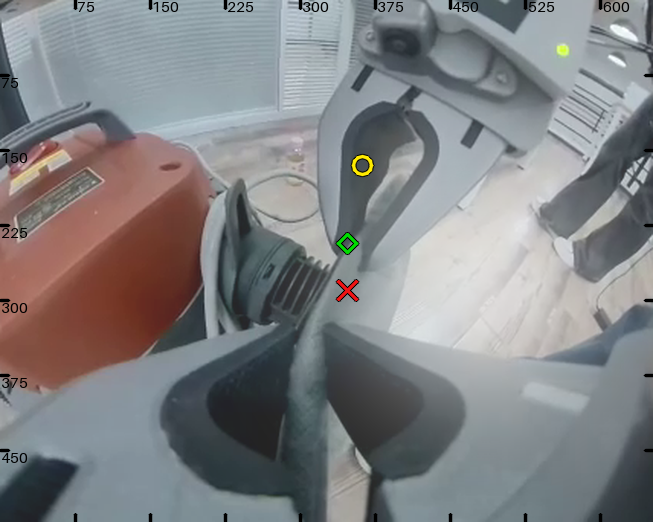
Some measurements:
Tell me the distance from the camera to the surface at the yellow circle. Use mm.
136 millimetres
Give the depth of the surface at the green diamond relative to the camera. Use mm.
138 millimetres
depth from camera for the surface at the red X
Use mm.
140 millimetres
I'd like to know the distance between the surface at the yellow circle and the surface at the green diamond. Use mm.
51 millimetres
